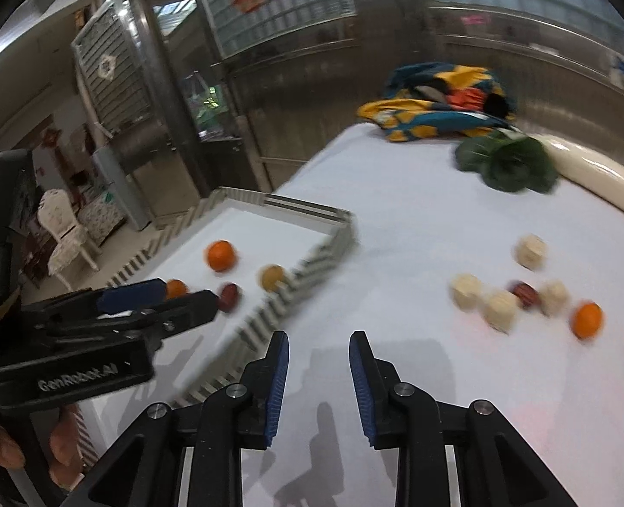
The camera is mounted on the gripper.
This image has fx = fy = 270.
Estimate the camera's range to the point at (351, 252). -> 26.0cm, roughly.
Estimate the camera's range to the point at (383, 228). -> 27.6cm, roughly.
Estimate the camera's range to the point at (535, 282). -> 17.7cm, roughly.
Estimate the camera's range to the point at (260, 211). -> 34.6cm, roughly.
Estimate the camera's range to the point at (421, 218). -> 27.5cm, roughly.
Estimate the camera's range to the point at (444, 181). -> 32.0cm, roughly.
